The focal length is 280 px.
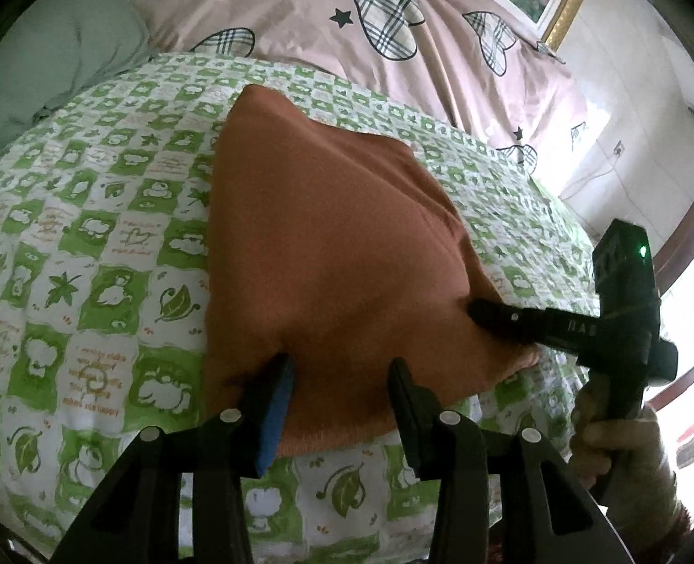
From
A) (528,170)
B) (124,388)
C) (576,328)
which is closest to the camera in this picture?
(124,388)

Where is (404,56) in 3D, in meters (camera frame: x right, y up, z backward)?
(0.125, 0.481, -0.454)

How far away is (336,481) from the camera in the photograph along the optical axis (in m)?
0.107

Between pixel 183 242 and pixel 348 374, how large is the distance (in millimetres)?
128

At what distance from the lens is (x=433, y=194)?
0.261m

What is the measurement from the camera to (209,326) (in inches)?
4.50

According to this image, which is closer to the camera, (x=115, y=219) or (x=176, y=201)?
(x=115, y=219)

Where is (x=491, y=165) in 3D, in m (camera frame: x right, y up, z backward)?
(0.324, 0.264, -0.539)

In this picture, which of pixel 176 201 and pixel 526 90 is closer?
pixel 176 201

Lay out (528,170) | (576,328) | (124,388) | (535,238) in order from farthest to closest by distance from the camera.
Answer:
(528,170) > (535,238) > (576,328) > (124,388)

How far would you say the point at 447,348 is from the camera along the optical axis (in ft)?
0.513

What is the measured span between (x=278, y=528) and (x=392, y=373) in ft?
0.285

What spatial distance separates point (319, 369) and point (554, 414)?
0.690ft

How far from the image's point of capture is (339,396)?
0.117 m

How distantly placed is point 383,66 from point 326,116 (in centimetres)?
25.0

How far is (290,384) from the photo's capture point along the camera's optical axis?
0.340 feet

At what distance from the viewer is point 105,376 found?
89 mm

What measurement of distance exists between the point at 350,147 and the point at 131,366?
251 mm

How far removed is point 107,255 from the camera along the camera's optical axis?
0.126m

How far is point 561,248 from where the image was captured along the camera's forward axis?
1.372 ft

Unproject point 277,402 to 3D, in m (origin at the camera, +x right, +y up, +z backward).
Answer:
(-0.023, -0.040, -0.087)

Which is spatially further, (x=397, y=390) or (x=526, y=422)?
(x=526, y=422)

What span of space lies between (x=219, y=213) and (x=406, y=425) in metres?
0.133
